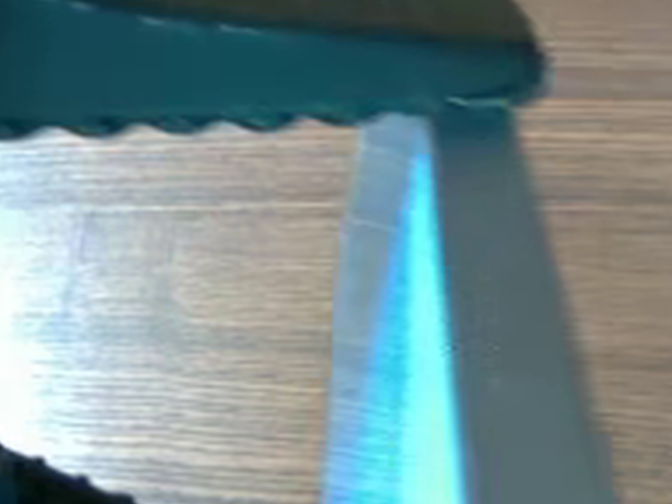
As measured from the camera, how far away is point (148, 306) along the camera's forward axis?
1.433 feet

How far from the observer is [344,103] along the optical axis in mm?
90

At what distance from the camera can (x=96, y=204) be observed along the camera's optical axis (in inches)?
17.72

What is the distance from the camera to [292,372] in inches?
16.71

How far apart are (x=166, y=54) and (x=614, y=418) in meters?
0.350

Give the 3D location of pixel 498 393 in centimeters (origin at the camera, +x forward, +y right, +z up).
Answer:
(6.6, 0.9, -0.8)

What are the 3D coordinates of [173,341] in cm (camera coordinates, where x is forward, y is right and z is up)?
(43.2, -6.2, -3.3)

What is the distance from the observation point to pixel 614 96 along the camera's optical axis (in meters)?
0.437

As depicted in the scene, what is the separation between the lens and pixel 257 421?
42.1 cm

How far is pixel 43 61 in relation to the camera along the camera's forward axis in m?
0.079

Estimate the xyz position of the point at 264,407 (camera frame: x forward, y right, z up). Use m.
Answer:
(0.422, -0.027, -0.056)

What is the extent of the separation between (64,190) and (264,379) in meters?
0.112

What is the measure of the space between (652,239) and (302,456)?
148 millimetres

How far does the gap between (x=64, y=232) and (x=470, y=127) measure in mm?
377

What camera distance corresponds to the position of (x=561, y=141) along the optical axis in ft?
1.426

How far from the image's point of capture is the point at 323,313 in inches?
16.87
